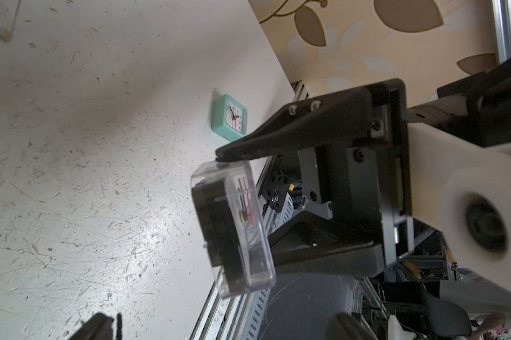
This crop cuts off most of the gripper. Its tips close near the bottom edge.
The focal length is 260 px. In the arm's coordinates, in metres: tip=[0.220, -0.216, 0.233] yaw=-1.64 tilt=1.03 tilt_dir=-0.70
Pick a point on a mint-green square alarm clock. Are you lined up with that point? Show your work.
Mint-green square alarm clock: pixel (229, 111)
Spot straight below the gripper: (60, 289)
Gap right in the image ~ 0.205 m
Gap up in the image ~ 0.253 m
Image right, in the arm's axes = (cos(yaw), sin(yaw)) = (cos(-1.64), sin(-1.64)) = (-0.069, -0.998)
Image up, in the arm's axes = (-sin(yaw), cos(yaw)) = (0.998, -0.069)
Move = gap right * image right + gap up * image up = 0.205 * (-0.069, -0.998) + 0.253 * (0.998, -0.069) = (0.238, -0.222) m
Target = tip + move = (0.220, -0.216) + (0.238, -0.222) = (0.458, -0.438) m
Distance to move = sqrt(0.238**2 + (-0.222)**2) = 0.325 m
Lined up (within 0.02 m)? 0.325 >= 0.02, so no
